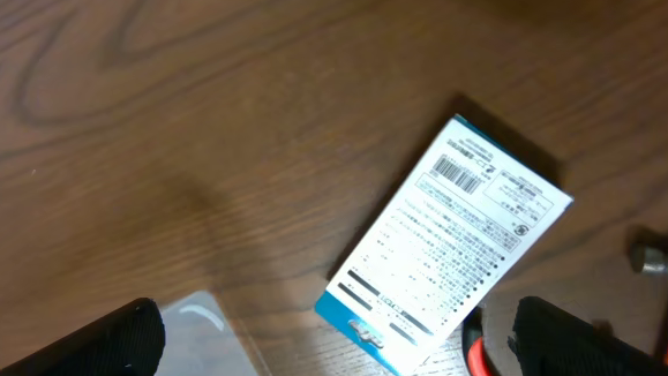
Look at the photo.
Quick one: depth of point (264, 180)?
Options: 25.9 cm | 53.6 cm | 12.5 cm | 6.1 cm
25.9 cm
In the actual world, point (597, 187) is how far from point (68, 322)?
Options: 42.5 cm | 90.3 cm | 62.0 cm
42.5 cm
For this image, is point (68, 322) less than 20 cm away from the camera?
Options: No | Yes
No
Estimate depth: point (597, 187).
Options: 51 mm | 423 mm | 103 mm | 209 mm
209 mm
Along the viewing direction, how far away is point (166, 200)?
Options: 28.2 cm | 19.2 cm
28.2 cm
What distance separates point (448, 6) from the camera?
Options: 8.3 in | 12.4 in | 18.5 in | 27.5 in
8.3 in
